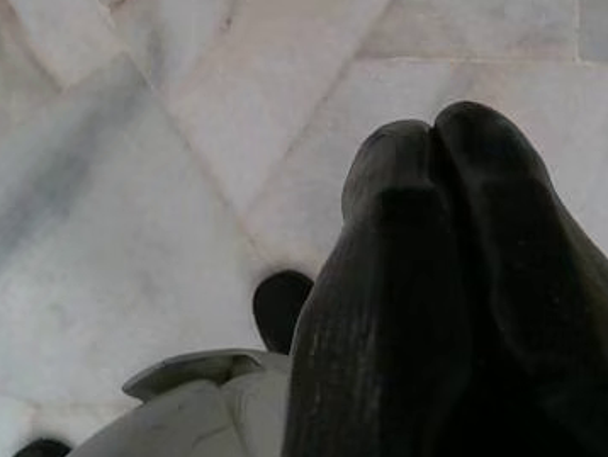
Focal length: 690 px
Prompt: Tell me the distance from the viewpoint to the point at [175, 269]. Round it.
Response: The point at [175, 269] has a depth from the camera of 27 inches.

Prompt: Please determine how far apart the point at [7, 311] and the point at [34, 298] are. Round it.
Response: The distance of the point at [7, 311] from the point at [34, 298] is about 1 inch.

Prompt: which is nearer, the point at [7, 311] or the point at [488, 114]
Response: Looking at the point at [7, 311] and the point at [488, 114], what sits nearer the lens is the point at [488, 114].

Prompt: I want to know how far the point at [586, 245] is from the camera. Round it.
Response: The point at [586, 245] has a depth from the camera of 3 inches.

